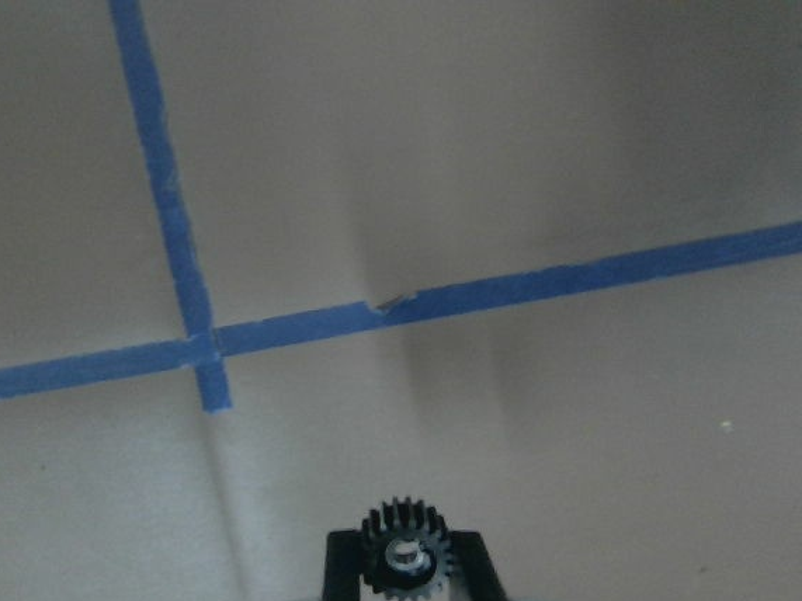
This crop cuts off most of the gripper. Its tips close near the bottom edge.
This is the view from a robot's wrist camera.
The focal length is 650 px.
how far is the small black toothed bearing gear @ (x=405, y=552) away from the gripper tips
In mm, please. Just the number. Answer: 15
